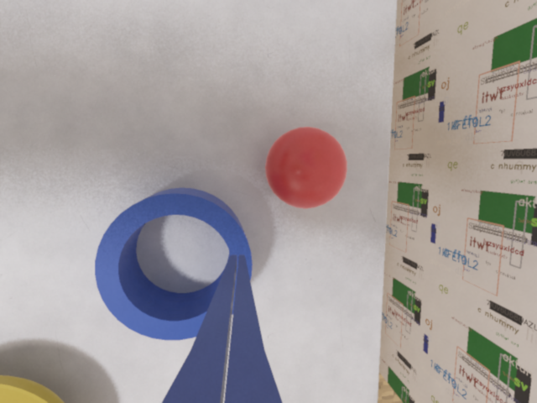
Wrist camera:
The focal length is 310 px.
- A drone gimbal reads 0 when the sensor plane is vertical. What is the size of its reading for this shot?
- Approx. 78 degrees
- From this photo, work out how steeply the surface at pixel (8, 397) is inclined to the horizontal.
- Approx. 0 degrees
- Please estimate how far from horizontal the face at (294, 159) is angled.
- Approx. 34 degrees
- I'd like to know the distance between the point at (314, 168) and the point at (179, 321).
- Approx. 0.143 meters
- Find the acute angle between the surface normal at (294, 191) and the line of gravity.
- Approx. 43 degrees
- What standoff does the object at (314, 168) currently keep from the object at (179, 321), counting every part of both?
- Approx. 0.035 meters
